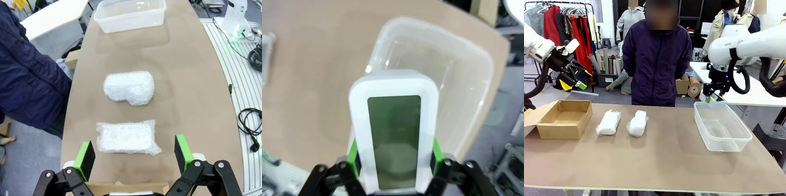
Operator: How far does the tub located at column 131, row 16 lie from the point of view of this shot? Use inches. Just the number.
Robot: 22.2
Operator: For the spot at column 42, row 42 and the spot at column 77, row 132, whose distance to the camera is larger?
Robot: spot at column 42, row 42
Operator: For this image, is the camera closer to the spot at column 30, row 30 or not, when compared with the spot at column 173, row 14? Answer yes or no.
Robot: No.
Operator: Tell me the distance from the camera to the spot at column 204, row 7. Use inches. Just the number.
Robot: 75.1
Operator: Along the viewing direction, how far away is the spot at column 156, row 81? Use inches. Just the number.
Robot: 20.2
